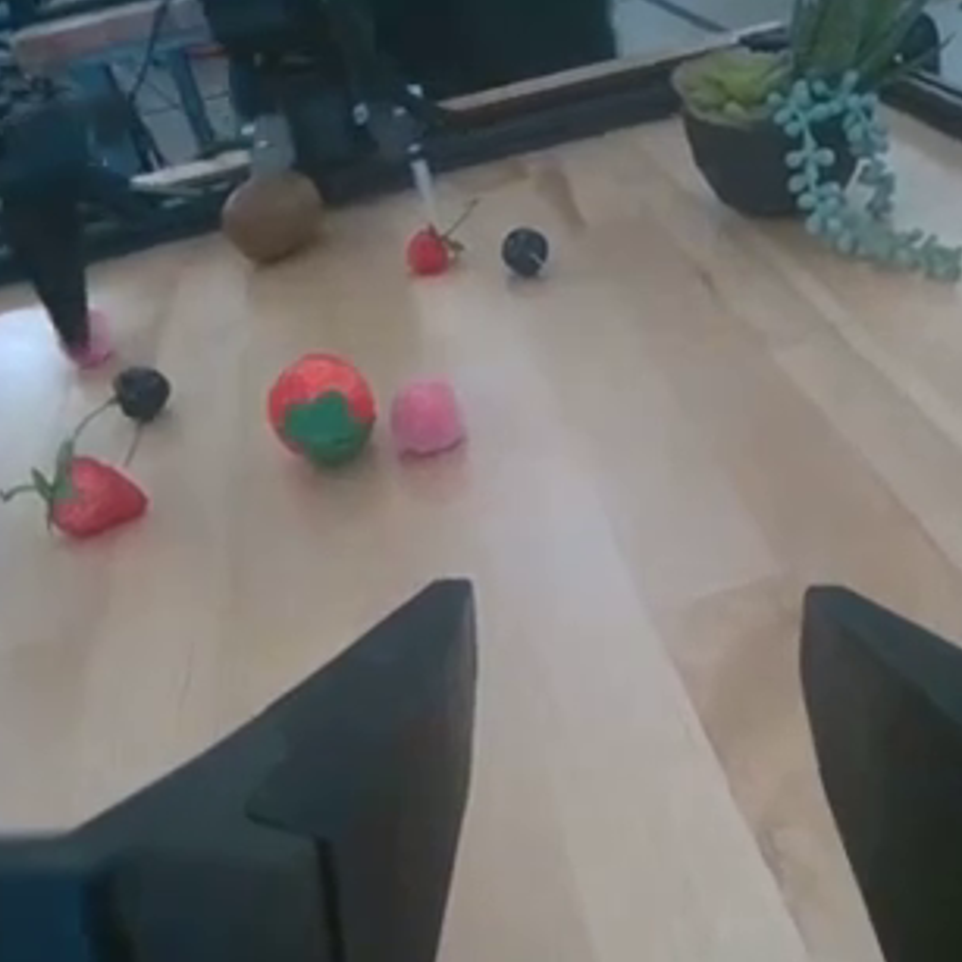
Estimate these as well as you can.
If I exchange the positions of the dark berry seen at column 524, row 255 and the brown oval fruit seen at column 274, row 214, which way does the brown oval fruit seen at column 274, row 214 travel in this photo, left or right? Right.
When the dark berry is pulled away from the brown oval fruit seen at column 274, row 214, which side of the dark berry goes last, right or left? Left.
